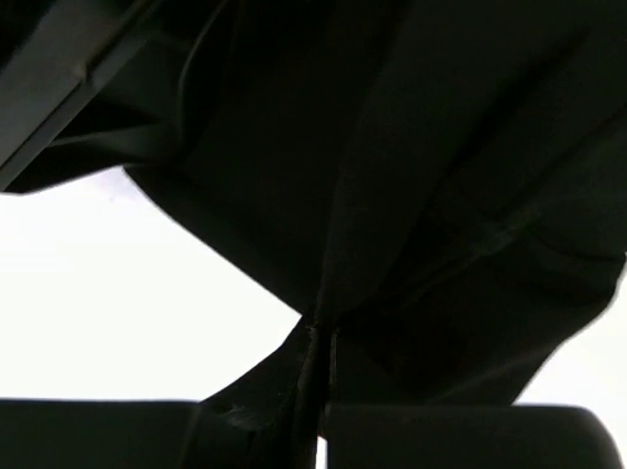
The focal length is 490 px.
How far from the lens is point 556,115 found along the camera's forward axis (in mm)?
170

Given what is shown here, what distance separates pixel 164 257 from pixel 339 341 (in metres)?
0.13

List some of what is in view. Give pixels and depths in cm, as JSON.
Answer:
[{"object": "clothing", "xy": [487, 207], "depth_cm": 17.7}]

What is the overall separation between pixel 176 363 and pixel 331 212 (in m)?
0.10

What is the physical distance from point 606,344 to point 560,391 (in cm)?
2.9

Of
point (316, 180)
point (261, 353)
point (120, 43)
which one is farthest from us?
point (261, 353)

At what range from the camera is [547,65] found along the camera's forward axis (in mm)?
171

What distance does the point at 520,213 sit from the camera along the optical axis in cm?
17.5

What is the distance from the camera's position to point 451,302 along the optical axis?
179mm

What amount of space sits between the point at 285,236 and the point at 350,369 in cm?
11.8

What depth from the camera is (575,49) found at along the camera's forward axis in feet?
0.55

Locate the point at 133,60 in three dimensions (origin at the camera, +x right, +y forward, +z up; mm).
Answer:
(-47, 133, 46)

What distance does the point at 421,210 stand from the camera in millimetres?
179

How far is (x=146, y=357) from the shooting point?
0.23 metres

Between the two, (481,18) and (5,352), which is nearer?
(481,18)

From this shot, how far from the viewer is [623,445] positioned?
212mm

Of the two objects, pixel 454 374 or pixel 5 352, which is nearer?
pixel 454 374

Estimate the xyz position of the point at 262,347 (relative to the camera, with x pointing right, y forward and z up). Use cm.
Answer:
(-2.2, 21.9, -5.1)
